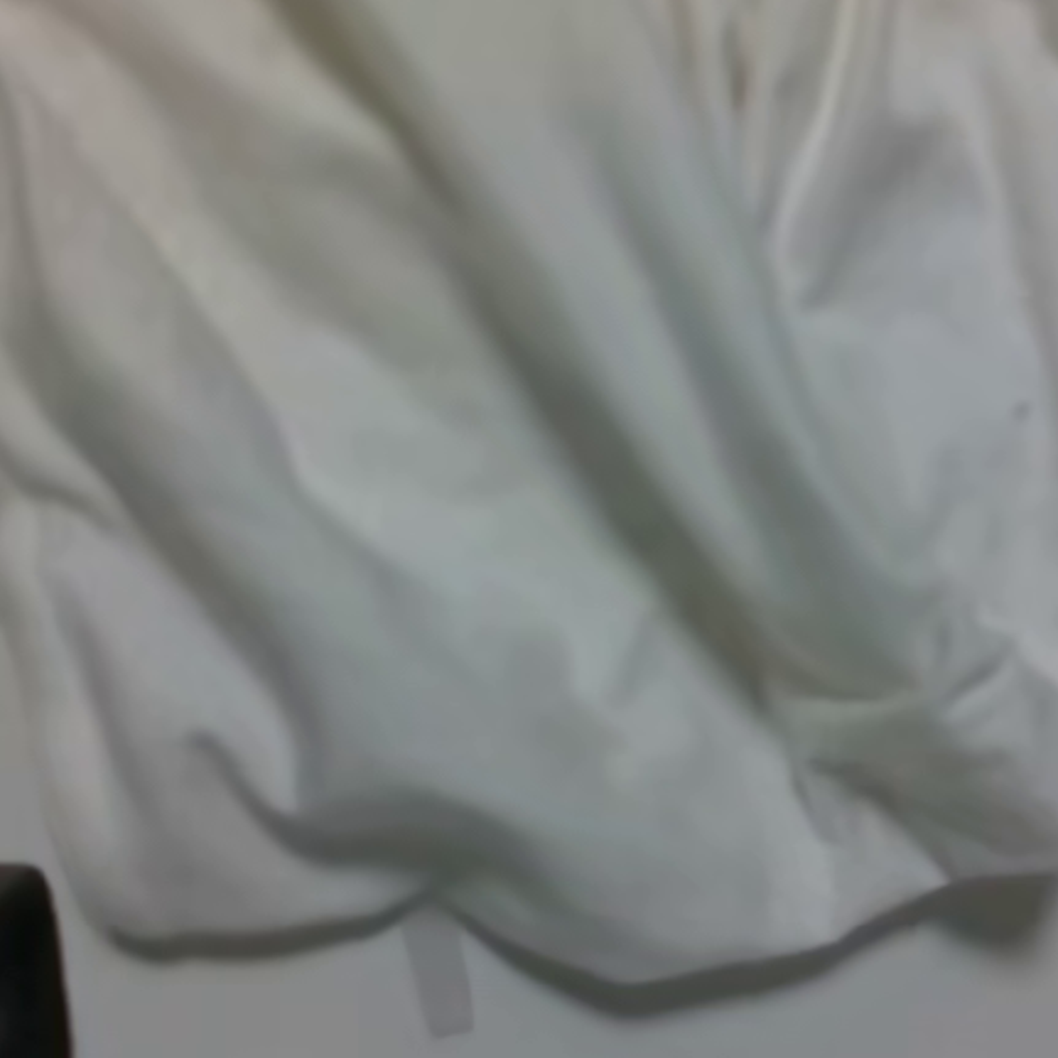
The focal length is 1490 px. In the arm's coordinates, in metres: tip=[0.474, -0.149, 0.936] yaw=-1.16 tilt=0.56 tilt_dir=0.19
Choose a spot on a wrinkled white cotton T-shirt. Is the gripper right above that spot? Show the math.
Wrinkled white cotton T-shirt: pixel (514, 430)
Going straight down, the gripper lands at: (456, 860)
Offset right in the picture: about 0.009 m
Offset up in the picture: about 0.084 m
Picture right, in the arm's axes = (cos(yaw), sin(yaw)) = (cos(-1.16), sin(-1.16)) = (0.399, -0.917)
Picture up, in the arm's axes = (-sin(yaw), cos(yaw)) = (0.917, 0.399)
Move = offset right * picture right + offset up * picture up = 0.009 * (0.399, -0.917) + 0.084 * (0.917, 0.399) = (0.081, 0.025) m
Goal = tip + move = (0.474, -0.149) + (0.081, 0.025) = (0.555, -0.124) m
Distance to move = sqrt(0.081^2 + 0.025^2) = 0.085 m
Lined up (within 0.02 m)? 0.085 >= 0.02, so no
